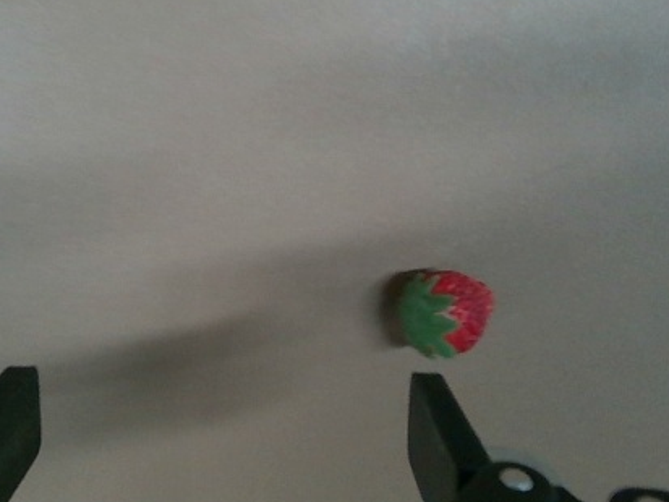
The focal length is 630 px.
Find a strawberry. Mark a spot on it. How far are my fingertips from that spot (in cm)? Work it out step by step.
Where the fingertips would meet: pixel (224, 407), depth: about 16.4 cm
Strawberry: pixel (444, 305), depth: about 21.8 cm
Forward = object depth - fingertip depth = 21.8 - 16.4 = 5.4 cm
Right of the fingertips: about 7.3 cm
Down from the fingertips: about -1.5 cm
Distance = sqrt(forward^2 + right^2 + down^2) = sqrt(5.4^2 + 7.3^2 + (-1.5)^2) = 9.2 cm
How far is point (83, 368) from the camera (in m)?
0.235
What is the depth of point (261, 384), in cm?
24.1
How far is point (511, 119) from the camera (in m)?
0.235
